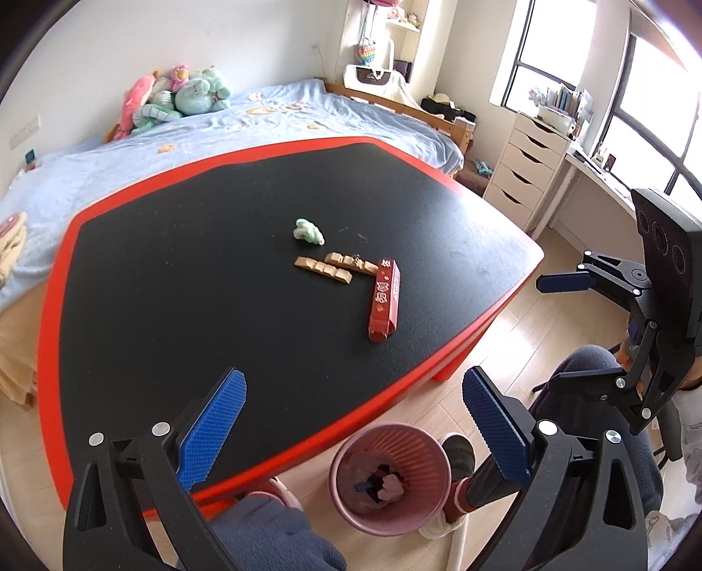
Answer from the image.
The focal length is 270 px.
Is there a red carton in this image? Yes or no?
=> yes
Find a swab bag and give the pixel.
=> swab bag not visible
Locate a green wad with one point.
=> (x=308, y=232)
